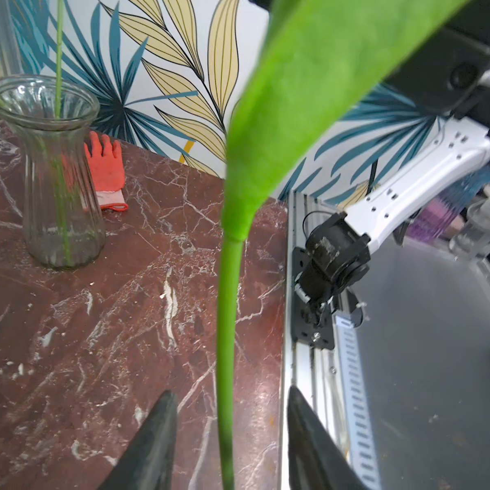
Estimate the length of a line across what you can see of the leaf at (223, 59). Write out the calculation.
Physical size ≈ 6.3 cm
Edges: (208, 59), (238, 59)
Size in the image = 238 − 208 = 30 px
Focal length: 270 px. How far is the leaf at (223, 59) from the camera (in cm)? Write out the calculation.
Distance from the camera = focal length × physical size / size in the image = 270 × 6.3 / 30 = 56.7 cm
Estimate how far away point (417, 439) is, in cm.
38.2
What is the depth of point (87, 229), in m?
0.38
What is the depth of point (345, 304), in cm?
51.2
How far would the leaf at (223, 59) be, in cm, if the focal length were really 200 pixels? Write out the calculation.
Distance from the camera = focal length × physical size / size in the image = 200 × 6.3 / 30 = 42.0 cm
